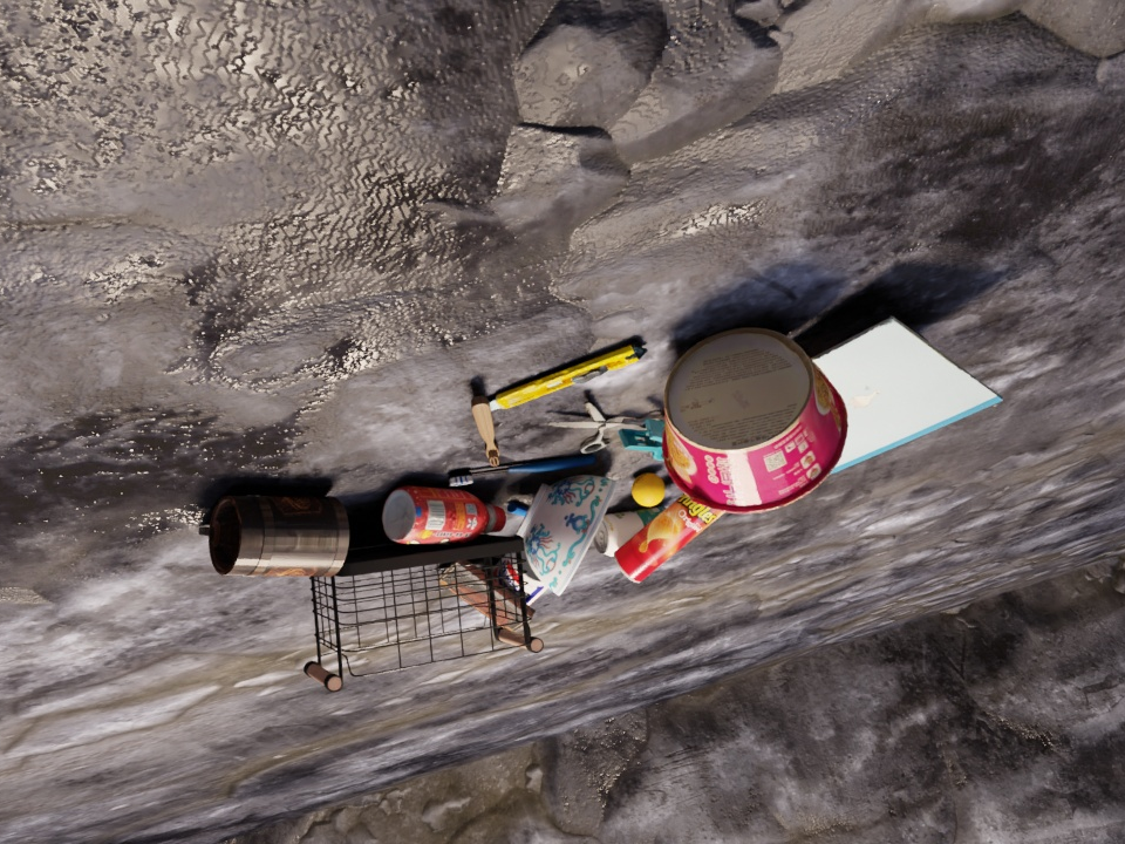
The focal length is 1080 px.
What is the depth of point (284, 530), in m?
1.007
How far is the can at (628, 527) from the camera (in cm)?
139.7
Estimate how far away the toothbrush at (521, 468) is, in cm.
115.0
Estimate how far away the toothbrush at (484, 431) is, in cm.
102.2
